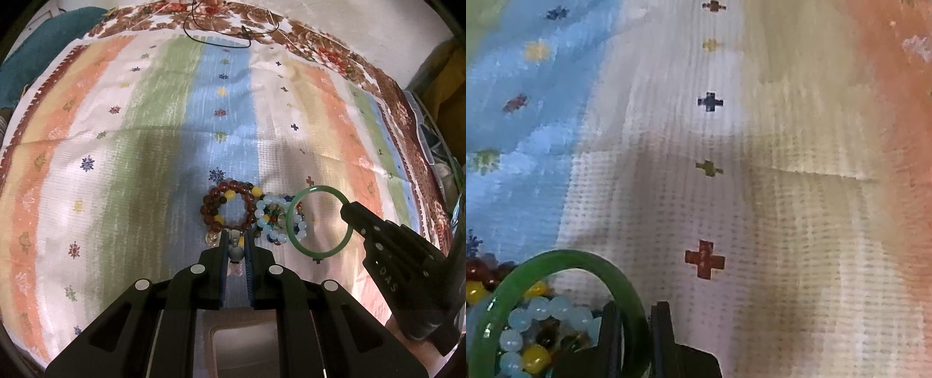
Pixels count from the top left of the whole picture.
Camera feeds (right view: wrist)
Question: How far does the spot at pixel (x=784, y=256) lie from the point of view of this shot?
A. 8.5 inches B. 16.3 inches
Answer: A

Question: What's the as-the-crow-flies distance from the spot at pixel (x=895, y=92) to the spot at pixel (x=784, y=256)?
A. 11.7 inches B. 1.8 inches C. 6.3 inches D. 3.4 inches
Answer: C

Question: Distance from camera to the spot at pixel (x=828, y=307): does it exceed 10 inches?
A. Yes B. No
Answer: B

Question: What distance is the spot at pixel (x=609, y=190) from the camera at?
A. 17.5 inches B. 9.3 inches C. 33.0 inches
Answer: B

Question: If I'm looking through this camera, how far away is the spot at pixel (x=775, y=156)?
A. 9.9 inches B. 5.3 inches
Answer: A

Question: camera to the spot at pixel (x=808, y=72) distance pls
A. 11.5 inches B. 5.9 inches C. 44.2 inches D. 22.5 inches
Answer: A

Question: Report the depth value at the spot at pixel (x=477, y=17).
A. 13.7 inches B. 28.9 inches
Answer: A

